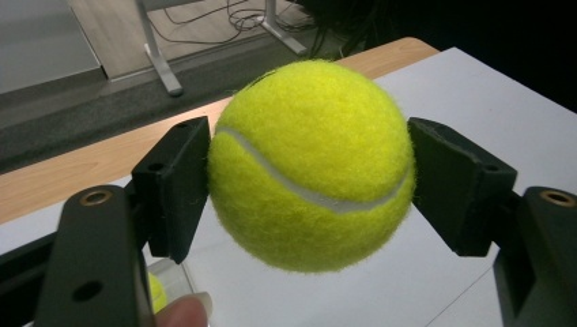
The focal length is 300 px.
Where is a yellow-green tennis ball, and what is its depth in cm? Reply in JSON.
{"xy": [310, 161], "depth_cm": 8.2}
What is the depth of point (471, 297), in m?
0.28
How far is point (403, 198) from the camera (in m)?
0.09
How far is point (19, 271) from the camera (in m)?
0.07
